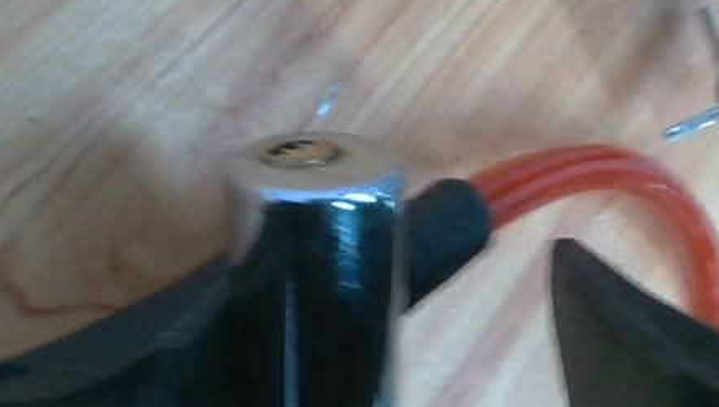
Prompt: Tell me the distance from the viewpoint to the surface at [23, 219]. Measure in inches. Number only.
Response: 5.0

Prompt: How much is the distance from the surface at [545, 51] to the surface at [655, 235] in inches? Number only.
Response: 3.3

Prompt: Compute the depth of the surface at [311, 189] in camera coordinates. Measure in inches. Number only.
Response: 3.9

